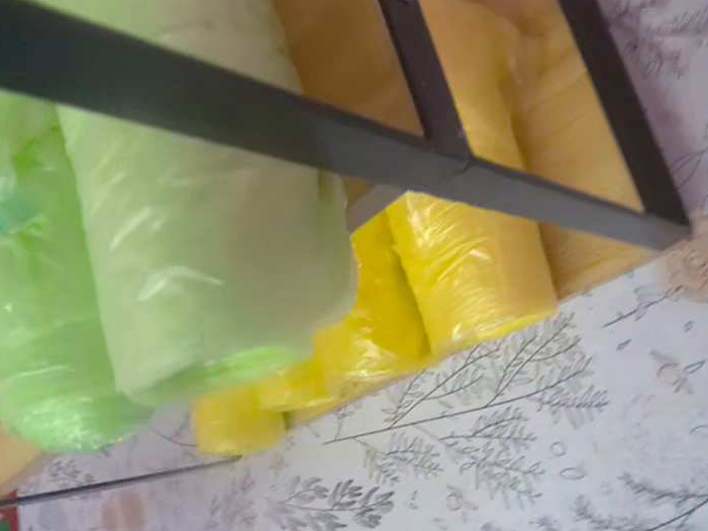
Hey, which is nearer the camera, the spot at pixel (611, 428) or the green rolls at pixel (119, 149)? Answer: The green rolls at pixel (119, 149).
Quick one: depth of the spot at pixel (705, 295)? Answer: Approx. 10.6 in.
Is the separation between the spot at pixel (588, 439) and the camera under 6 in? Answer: No.
